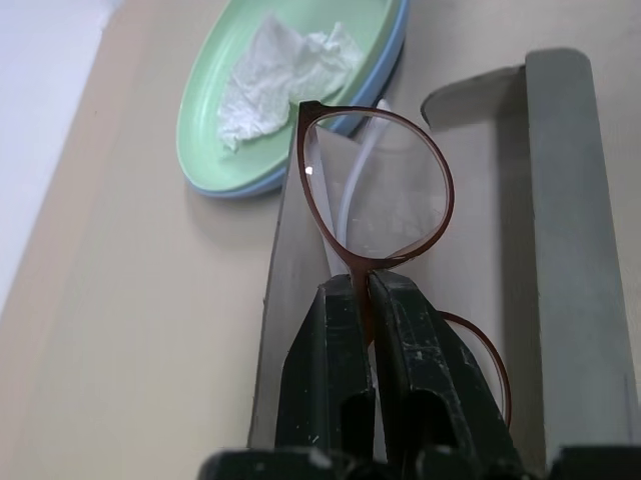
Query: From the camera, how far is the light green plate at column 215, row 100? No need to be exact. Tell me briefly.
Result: It's about 29 cm away.
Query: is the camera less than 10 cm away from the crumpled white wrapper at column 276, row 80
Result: No.
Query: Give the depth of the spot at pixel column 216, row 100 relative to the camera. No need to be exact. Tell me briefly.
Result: The spot at pixel column 216, row 100 sits about 29 cm away.
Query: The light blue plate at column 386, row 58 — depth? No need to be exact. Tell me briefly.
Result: Somewhere near 18 cm.
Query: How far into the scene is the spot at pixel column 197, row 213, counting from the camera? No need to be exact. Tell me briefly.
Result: 27 cm.
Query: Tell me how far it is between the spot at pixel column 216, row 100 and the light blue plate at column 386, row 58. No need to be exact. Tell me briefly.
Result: It's about 15 cm.
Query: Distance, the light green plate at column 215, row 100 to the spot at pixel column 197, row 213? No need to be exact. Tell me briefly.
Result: approx 9 cm
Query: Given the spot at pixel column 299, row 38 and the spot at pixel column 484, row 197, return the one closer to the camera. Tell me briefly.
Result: That's the spot at pixel column 484, row 197.
